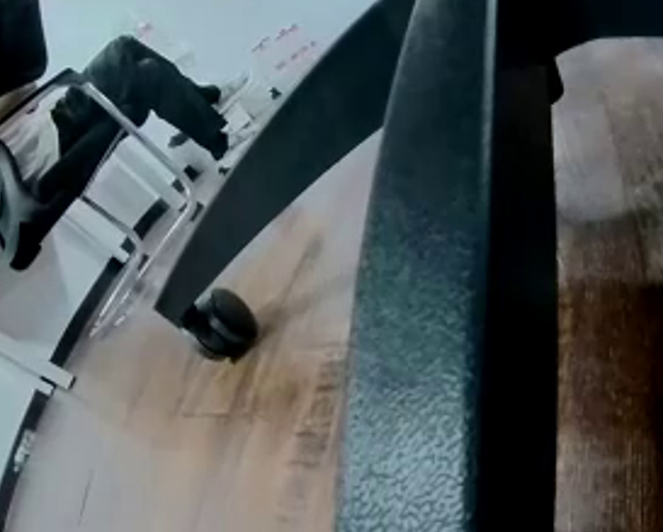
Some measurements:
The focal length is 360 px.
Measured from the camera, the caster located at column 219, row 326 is 35.4 cm away.
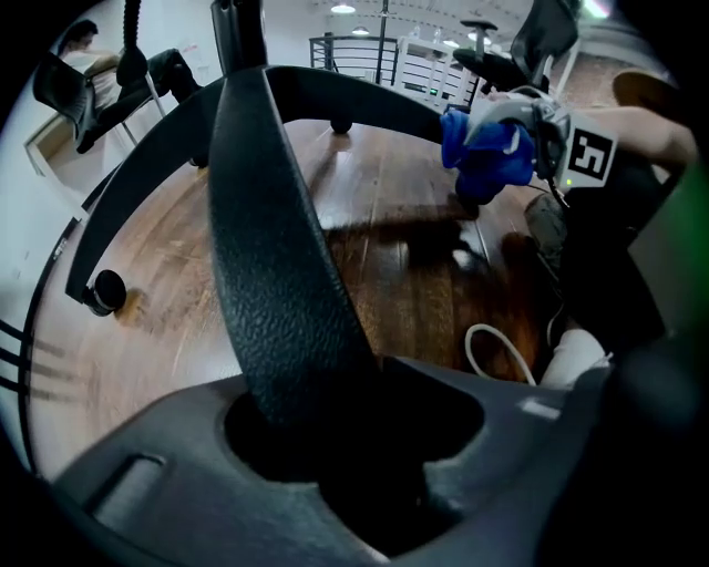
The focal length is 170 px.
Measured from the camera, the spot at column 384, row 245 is 18.8 cm away.
